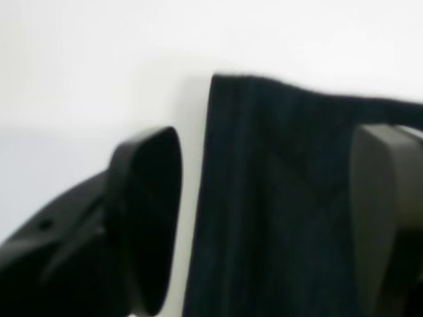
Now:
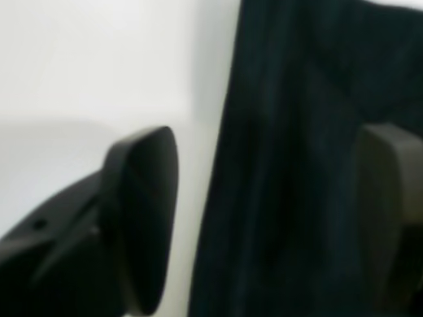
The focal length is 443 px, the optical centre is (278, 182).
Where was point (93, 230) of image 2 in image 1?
on the gripper
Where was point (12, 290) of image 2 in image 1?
on the gripper
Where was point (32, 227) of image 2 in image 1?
on the gripper
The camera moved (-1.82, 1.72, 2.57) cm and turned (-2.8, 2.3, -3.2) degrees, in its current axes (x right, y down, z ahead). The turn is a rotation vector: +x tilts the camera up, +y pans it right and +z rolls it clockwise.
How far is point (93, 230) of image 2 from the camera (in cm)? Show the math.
Same point in image 1: it moves with the camera, so can't triangulate
Depth by eye ≈ 8.1 cm
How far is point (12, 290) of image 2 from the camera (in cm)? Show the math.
Same point in image 1: it moves with the camera, so can't triangulate
Depth by eye ≈ 6.5 cm
